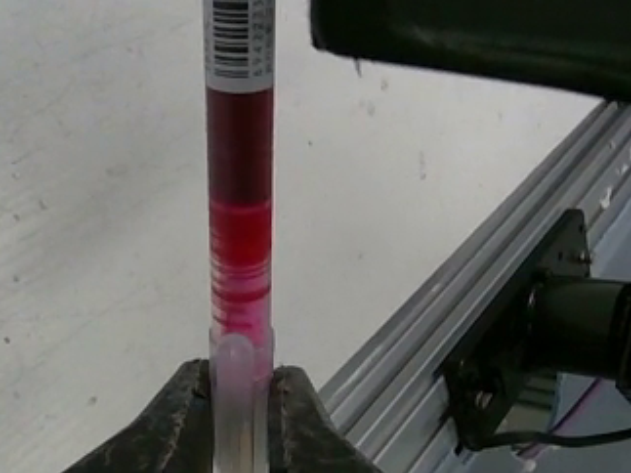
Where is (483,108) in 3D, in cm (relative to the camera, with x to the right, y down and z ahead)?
(9.5, -7.2, 44.9)

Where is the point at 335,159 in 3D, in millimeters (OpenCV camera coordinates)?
(8, -33, 341)

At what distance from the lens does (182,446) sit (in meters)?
0.098

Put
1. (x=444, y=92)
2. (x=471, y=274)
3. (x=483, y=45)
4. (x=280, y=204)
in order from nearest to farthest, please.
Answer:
(x=483, y=45)
(x=280, y=204)
(x=444, y=92)
(x=471, y=274)

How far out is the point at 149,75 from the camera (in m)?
0.258

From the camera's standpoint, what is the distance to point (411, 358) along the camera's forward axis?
40.6 cm

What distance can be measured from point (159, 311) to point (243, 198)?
16.3 cm

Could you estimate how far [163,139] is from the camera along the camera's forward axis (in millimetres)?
264

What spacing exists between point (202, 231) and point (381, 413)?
0.161m

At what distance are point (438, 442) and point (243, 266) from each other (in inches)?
13.67

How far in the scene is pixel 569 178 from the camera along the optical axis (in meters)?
0.562

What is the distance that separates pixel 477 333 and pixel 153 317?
0.243 metres

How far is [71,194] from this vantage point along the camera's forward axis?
235 millimetres

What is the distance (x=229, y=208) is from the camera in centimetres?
11.2

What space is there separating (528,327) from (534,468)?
0.123 metres

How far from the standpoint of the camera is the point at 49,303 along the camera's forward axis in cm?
23.1

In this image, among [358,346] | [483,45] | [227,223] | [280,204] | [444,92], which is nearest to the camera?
[483,45]

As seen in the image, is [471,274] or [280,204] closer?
[280,204]

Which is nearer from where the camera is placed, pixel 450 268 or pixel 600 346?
pixel 450 268

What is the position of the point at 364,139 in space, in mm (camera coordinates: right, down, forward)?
(22, -44, 358)

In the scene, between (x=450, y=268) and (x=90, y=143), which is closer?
(x=90, y=143)

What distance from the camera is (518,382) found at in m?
0.497

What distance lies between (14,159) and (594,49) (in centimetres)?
17.8
